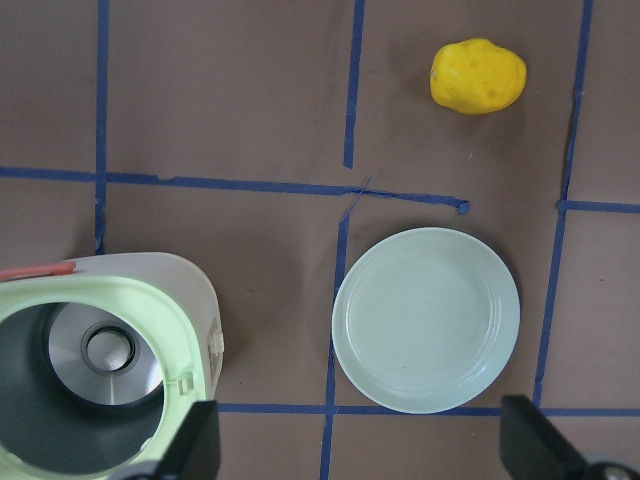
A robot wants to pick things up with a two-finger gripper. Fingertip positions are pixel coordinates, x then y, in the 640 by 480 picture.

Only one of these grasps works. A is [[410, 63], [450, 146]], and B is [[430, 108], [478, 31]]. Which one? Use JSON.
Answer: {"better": "B", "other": "slips"}

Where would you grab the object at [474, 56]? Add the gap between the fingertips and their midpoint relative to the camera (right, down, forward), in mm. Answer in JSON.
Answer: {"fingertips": [[455, 121], [490, 38]], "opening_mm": 86, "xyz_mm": [150, -160, 459]}

